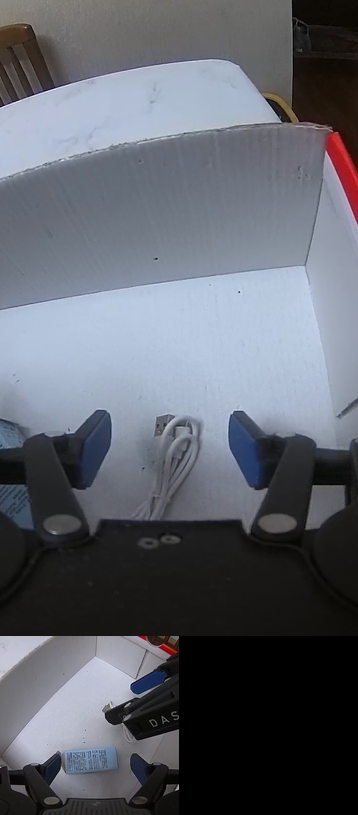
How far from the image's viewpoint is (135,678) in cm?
28.3

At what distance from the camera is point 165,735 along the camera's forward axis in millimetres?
237

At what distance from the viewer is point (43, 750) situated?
23.1 centimetres

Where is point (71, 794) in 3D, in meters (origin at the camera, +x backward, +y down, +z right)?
(-0.207, 0.105, -0.028)

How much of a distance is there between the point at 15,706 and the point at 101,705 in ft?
0.47

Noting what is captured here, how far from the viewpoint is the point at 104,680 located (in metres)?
0.28

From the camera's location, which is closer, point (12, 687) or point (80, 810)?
point (80, 810)

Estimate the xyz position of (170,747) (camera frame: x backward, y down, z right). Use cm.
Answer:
(-18.0, 3.1, 10.9)

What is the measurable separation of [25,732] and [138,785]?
0.20m

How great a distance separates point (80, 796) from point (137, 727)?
15.6cm

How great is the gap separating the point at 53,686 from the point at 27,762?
13.6cm

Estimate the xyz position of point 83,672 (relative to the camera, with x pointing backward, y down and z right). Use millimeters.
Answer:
(-287, -107, -12)

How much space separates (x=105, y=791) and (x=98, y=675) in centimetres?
21.5

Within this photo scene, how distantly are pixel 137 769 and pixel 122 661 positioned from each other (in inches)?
8.65

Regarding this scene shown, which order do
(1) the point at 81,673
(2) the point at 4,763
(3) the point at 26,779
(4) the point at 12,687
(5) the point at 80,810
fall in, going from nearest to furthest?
(5) the point at 80,810
(3) the point at 26,779
(4) the point at 12,687
(2) the point at 4,763
(1) the point at 81,673

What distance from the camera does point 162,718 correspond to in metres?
0.08

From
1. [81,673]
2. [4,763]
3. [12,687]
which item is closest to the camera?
[12,687]

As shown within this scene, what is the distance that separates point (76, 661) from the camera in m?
0.26

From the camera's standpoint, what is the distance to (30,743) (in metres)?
0.23

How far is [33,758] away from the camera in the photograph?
0.23 metres

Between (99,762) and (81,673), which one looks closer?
(99,762)

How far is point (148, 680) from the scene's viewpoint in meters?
0.18

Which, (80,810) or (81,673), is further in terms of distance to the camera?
(81,673)
